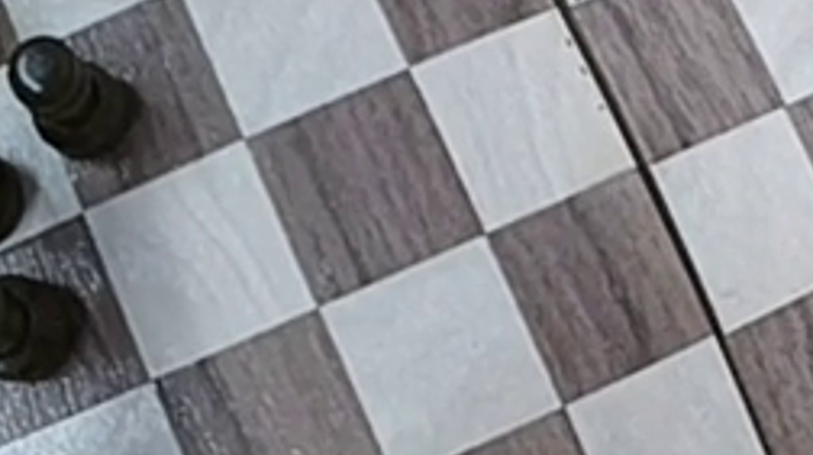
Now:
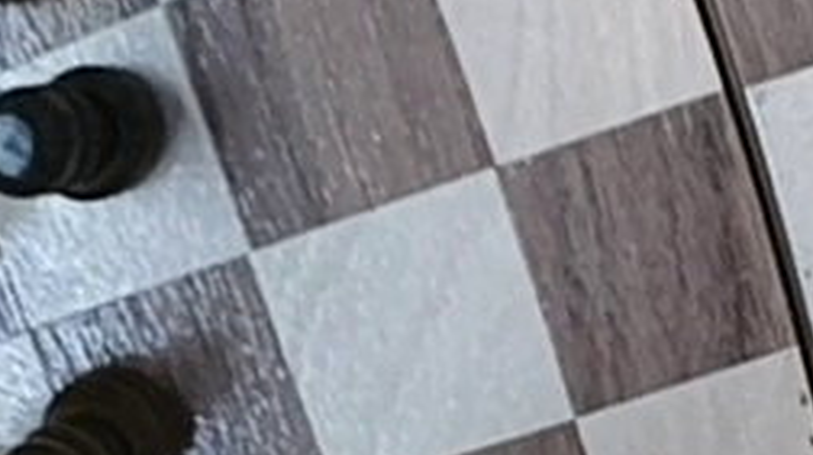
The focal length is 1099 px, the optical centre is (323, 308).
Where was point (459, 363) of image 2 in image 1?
[324, 38]
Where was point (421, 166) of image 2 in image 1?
out of view
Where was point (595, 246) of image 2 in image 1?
out of view
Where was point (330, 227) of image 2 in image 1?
out of view
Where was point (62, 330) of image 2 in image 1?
hidden
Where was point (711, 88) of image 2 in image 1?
out of view
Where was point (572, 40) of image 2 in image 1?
out of view
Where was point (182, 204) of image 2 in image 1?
out of view
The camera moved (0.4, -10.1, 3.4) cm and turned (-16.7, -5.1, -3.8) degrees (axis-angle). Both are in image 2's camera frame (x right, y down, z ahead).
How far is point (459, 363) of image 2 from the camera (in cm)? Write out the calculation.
Match in image 1: (324, 38)
Lens distortion: small
Corrected for the turn = (324, 38) rotated by (16.7, 5.1, 3.8) degrees = (461, -338)
Parallax in y = -338 - 363 = -701 px
Pixels from centre = -338 - 308 = -646 px
Depth = (focal length * move down - pixels from centre * move ahead) / parallax = (1099 * (-10.1) - (-646) * 3.4) / (-701) = (-11099.9 - (-2196.4)) / (-701) = -8903.5 / (-701) = 12.7 cm
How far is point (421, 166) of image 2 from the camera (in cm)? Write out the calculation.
Match in image 1: out of view, so can't triangulate
Depth by eye: about 12.2 cm
